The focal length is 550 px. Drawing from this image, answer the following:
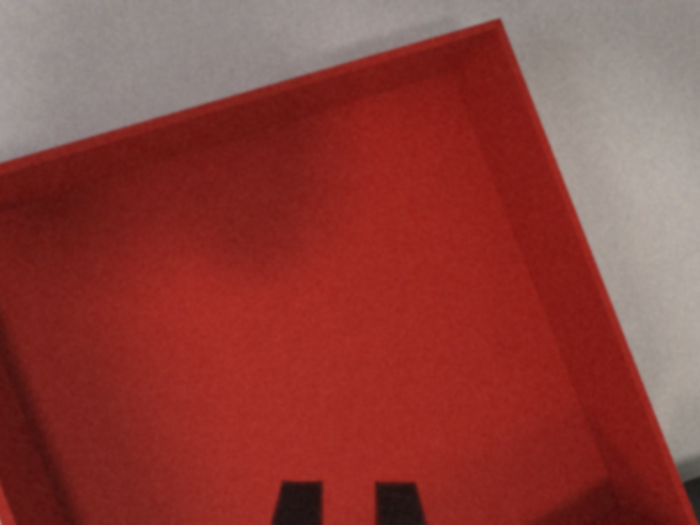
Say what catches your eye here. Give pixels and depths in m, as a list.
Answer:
- tray [292, 311]: 0.237 m

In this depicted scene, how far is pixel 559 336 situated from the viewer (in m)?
0.266

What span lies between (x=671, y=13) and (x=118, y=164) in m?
0.304

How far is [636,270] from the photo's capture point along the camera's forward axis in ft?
0.955

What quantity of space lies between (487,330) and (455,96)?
113 mm

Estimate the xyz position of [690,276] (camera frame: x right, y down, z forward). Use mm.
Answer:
(180, 7, 300)

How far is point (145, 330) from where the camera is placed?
0.720 feet

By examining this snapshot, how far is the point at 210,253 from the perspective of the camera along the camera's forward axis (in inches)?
9.03

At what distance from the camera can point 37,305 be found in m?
0.209

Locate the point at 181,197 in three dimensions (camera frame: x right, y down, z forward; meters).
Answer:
(-0.071, -0.027, 0.228)

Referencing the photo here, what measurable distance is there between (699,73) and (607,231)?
0.112m

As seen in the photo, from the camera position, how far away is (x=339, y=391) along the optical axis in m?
0.239

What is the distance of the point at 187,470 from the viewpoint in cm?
21.9

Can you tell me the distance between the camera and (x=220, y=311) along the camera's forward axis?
0.228 meters

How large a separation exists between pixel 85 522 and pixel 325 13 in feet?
0.785
